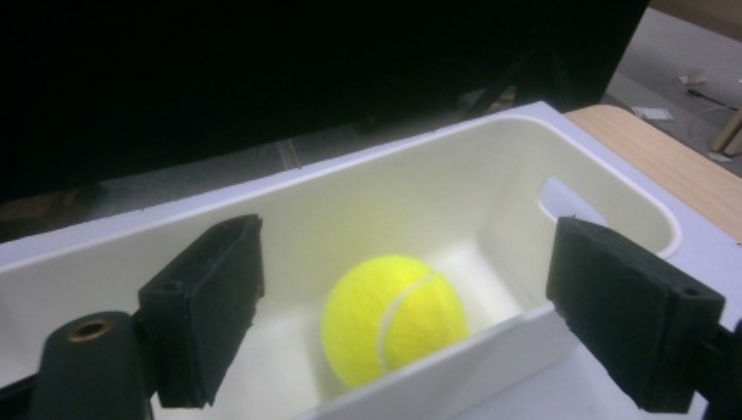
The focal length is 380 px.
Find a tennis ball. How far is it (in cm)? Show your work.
Pixel: (392, 319)
Edges: (322, 342), (449, 283)
Apparent size = sqrt((449 - 322)^2 + (342 - 283)^2) = 140 px
True size: about 6.3 cm
Distance = focal length * true size / apparent size = 380 * 6.3 / 140 = 17.1 cm
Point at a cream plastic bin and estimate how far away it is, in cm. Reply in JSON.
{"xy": [452, 196], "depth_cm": 21.3}
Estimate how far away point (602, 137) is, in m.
0.375
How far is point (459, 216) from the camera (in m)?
0.226
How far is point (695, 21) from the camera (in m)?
1.343
